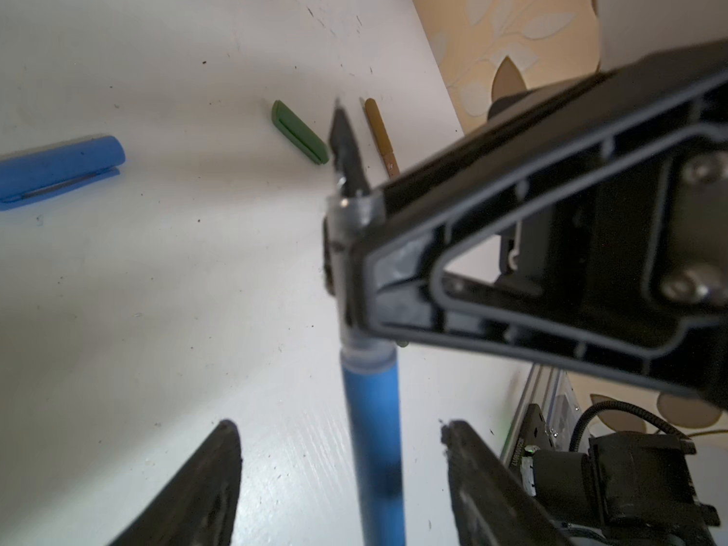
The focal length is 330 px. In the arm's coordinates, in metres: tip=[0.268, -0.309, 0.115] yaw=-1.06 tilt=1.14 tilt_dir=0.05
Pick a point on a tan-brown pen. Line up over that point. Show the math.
Tan-brown pen: at (373, 116)
Where the gripper would land: (197, 440)
Error right in the image ≈ 0.121 m
Error up in the image ≈ 0.285 m
Image right, in the arm's axes = (cos(yaw), sin(yaw)) = (cos(-1.06), sin(-1.06)) = (0.489, -0.872)
Image up, in the arm's axes = (-sin(yaw), cos(yaw)) = (0.872, 0.489)
Move = error right × image right + error up × image up = 0.121 × (0.489, -0.872) + 0.285 × (0.872, 0.489) = (0.308, 0.034) m
Target = tip + move = (0.268, -0.309) + (0.308, 0.034) = (0.576, -0.275) m
Length of the move = √(0.308² + 0.034²) = 0.310 m
Lined up before the move (within 0.02 m)? 0.310 ≥ 0.02, so no
